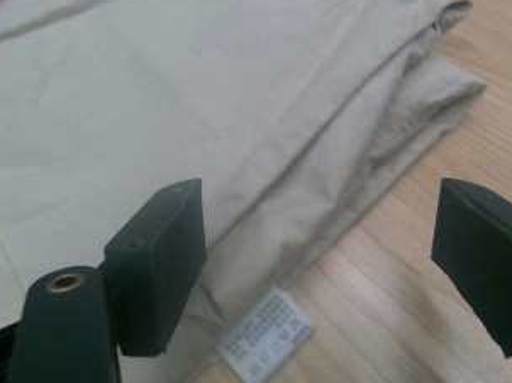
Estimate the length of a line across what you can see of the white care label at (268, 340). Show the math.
True size ≈ 1.6 cm
Endpoints: (246, 317), (285, 358)
Size in the image = sqrt((285 - 246)^2 + (358 - 317)^2) = 57 px
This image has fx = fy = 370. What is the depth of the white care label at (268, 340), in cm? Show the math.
Depth = focal length * true size / size in the image = 370 * 1.6 / 57 = 10.4 cm
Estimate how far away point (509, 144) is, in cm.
14.7
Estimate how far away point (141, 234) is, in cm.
6.8
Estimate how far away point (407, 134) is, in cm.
14.2
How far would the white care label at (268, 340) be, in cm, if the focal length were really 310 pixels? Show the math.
Depth = focal length * true size / size in the image = 310 * 1.6 / 57 = 8.7 cm
